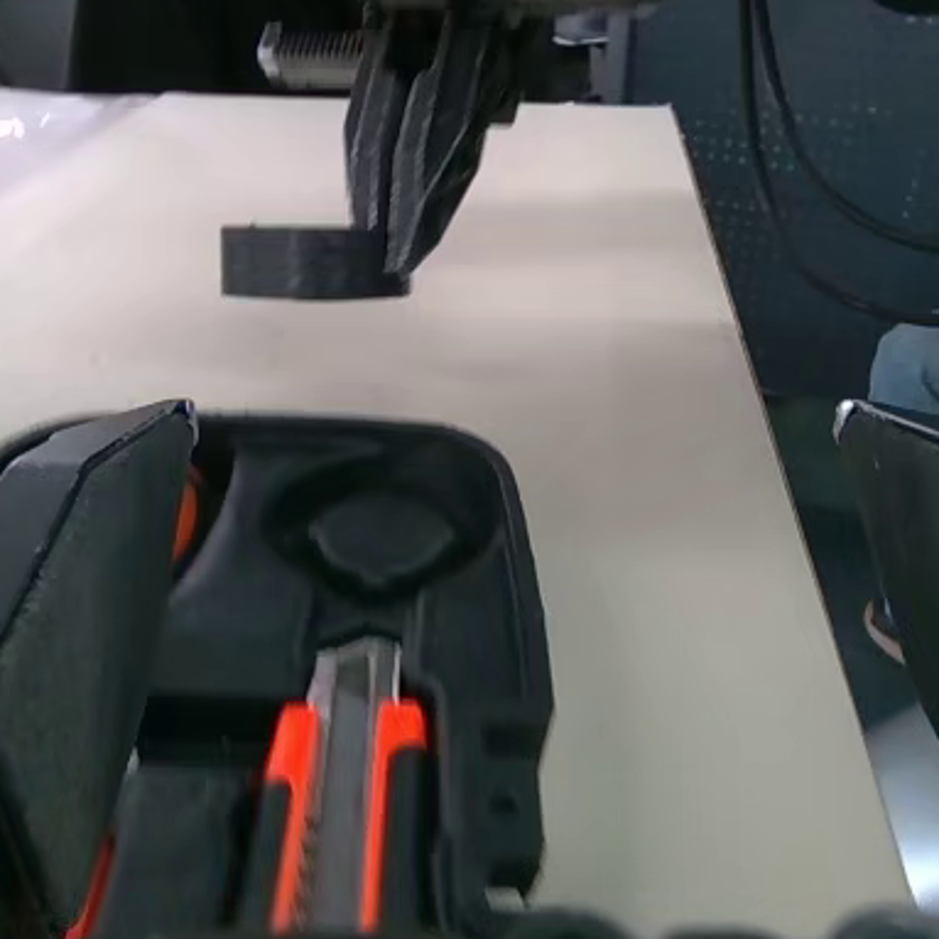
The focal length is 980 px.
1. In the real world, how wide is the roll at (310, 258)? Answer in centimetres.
The physical width of the roll at (310, 258) comes out to 1.9 centimetres.
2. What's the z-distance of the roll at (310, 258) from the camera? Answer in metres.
Relative to the camera, the roll at (310, 258) sits at a depth of 0.258 metres.
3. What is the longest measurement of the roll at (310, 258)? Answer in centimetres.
The real-world length of the roll at (310, 258) comes to approximately 4.5 centimetres.
